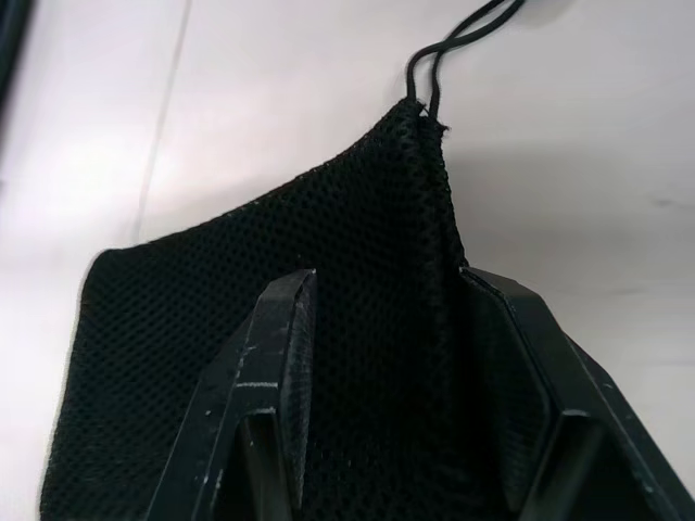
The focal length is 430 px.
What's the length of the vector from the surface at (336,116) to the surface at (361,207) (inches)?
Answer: 1.2 in
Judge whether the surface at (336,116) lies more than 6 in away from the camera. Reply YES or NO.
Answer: NO
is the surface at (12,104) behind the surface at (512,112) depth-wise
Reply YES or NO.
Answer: YES
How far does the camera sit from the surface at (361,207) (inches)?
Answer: 4.4 in
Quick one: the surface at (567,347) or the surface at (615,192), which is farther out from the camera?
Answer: the surface at (615,192)
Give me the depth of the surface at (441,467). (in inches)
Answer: 3.1 in
